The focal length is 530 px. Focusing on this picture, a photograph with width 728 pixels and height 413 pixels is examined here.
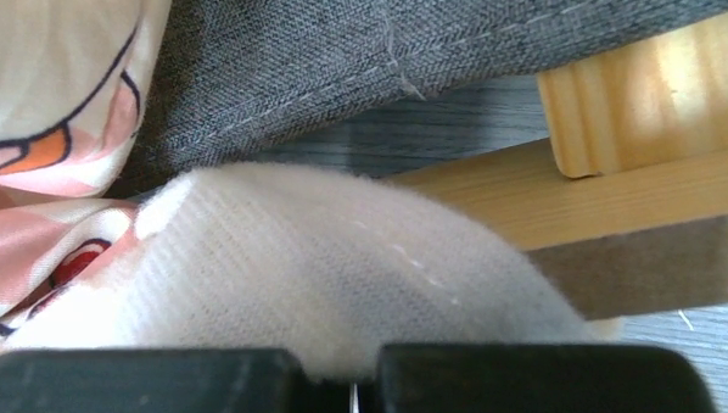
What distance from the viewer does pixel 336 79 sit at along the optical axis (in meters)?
0.082

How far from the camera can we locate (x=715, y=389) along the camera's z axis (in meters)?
0.152

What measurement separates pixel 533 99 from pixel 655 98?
0.067 metres

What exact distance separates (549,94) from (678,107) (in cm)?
1.7

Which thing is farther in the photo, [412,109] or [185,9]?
[412,109]

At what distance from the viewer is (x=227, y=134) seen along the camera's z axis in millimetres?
90

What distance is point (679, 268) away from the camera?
58mm

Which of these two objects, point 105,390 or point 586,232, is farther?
point 586,232

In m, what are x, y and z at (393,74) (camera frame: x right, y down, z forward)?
(0.005, -0.020, 0.079)

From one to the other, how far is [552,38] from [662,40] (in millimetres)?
15

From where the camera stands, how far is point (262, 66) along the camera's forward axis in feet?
0.279

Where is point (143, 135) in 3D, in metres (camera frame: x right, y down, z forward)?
(-0.039, -0.013, 0.093)

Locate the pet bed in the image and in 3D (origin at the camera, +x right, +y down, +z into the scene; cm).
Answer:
[687,88], at (4.4, -1.6, 7.1)

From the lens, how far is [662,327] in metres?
0.151

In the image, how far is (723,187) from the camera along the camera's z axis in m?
0.060

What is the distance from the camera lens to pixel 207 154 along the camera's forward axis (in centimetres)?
9.2

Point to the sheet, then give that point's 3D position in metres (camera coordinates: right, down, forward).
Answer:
(322, 258), at (-0.005, 0.006, 0.061)

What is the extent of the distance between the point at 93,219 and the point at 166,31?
3.3cm

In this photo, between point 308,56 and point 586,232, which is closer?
point 586,232
